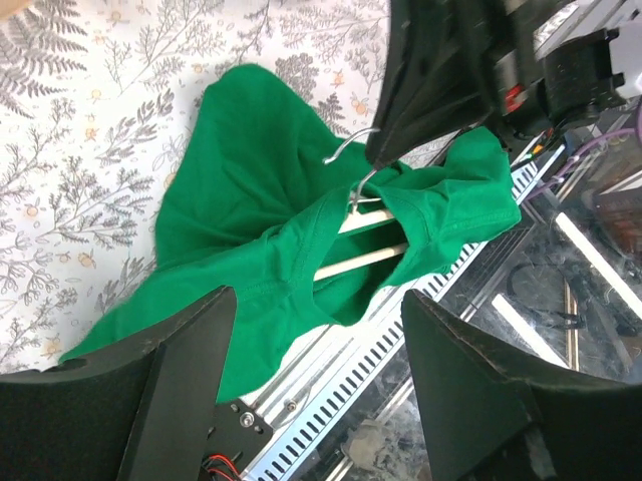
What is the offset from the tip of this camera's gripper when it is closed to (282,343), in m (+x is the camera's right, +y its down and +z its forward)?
(-0.033, 0.069, 0.203)

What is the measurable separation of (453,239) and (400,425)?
0.822ft

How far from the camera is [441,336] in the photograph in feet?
0.326

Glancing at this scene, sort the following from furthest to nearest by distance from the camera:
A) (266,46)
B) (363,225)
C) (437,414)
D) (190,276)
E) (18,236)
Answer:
(266,46) > (18,236) > (363,225) > (190,276) > (437,414)

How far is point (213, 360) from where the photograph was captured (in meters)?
0.121

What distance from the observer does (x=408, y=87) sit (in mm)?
218

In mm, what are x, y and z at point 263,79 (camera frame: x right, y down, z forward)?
(-67, -186, 435)

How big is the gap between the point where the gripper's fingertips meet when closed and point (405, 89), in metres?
0.138

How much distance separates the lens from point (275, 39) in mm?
458

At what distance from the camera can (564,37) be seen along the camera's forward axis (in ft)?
1.882

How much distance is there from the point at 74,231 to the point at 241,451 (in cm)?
28.3

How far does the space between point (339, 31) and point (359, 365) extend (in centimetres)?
40.8

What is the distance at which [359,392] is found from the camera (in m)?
0.458

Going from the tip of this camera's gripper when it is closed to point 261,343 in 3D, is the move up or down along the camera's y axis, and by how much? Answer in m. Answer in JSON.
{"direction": "down", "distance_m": 0.066}

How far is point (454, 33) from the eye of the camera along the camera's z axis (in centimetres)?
18.6

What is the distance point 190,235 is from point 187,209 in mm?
28

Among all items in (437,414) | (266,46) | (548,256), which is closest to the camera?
(437,414)

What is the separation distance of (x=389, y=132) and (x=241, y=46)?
29.3 cm

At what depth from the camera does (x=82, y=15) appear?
0.403 m

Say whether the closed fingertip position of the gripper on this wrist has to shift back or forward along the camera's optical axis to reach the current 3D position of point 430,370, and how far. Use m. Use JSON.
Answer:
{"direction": "back", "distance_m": 0.040}

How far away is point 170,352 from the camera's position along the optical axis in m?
0.087

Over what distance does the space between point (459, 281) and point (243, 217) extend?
0.286 meters

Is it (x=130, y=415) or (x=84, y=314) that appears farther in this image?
(x=84, y=314)

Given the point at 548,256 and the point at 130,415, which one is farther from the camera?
the point at 548,256

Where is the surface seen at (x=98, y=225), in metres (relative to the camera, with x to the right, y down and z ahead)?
(-0.229, -0.020, 0.395)

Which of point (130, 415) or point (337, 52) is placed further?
point (337, 52)

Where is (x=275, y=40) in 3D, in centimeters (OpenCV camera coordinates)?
(-5.7, -24.3, 45.8)
